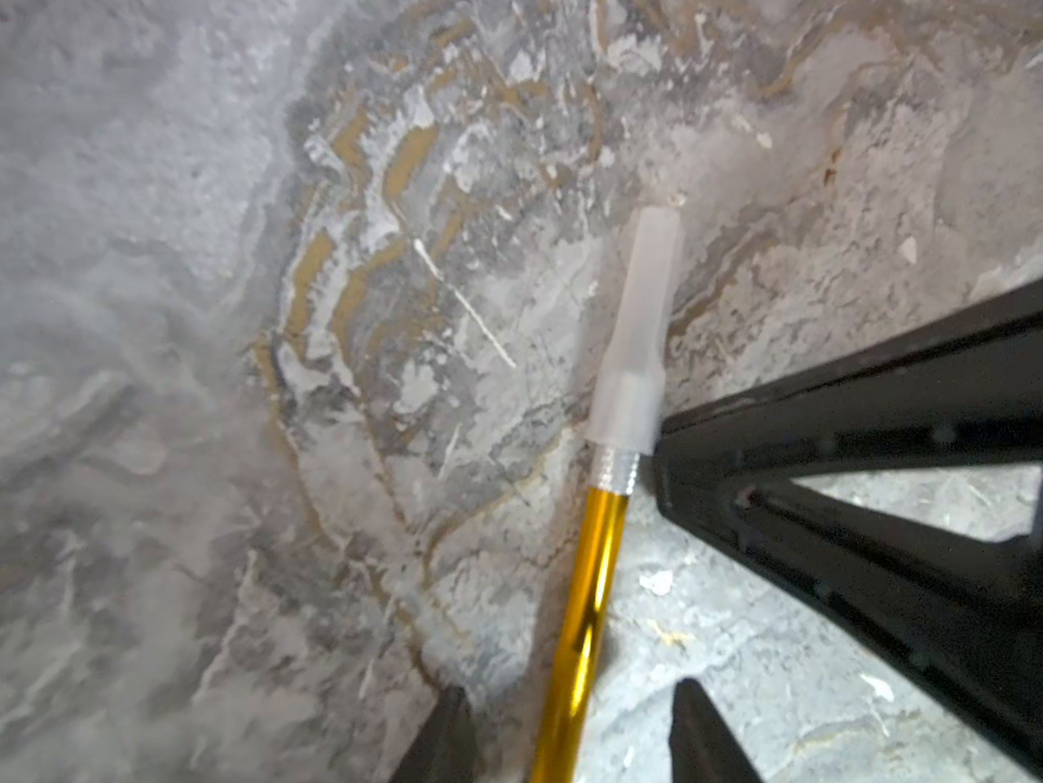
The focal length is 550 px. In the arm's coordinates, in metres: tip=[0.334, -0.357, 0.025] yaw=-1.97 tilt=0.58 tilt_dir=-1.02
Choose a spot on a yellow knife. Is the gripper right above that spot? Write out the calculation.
Yellow knife: pixel (574, 639)
Spot straight below the gripper: (565, 693)
Gap right in the image ≈ 0.002 m
Gap up in the image ≈ 0.008 m
Image right, in the arm's axes = (cos(yaw), sin(yaw)) = (cos(-1.97), sin(-1.97)) = (-0.389, -0.921)
Image up, in the arm's axes = (-sin(yaw), cos(yaw)) = (0.921, -0.389)
Move = gap right × image right + gap up × image up = 0.002 × (-0.389, -0.921) + 0.008 × (0.921, -0.389) = (0.007, -0.005) m
New position = tip + move = (0.334, -0.357) + (0.007, -0.005) = (0.341, -0.362) m
Distance to move = √(0.007² + (-0.005)²) = 0.009 m
Lined up (within 0.02 m)? 0.009 < 0.02, so yes
